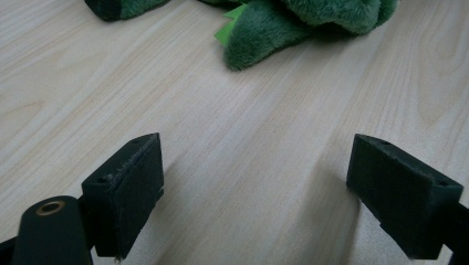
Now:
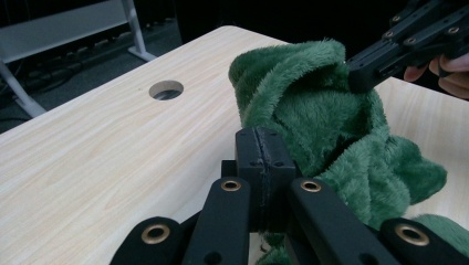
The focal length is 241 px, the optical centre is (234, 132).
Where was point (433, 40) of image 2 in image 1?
out of view
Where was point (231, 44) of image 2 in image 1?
out of view
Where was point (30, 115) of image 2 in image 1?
out of view
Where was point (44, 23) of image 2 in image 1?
out of view
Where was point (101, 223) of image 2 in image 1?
out of view
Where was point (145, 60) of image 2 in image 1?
out of view
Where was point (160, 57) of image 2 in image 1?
out of view
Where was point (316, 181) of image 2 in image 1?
on the gripper
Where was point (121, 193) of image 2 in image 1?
out of view
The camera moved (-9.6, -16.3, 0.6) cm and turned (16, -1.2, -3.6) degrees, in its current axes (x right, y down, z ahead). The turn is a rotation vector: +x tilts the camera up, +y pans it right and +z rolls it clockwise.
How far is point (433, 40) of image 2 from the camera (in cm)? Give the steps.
Match in image 1: out of view, so can't triangulate
Depth ~ 16.5 cm
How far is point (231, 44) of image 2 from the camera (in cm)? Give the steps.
Match in image 1: out of view, so can't triangulate
Depth ~ 45.4 cm
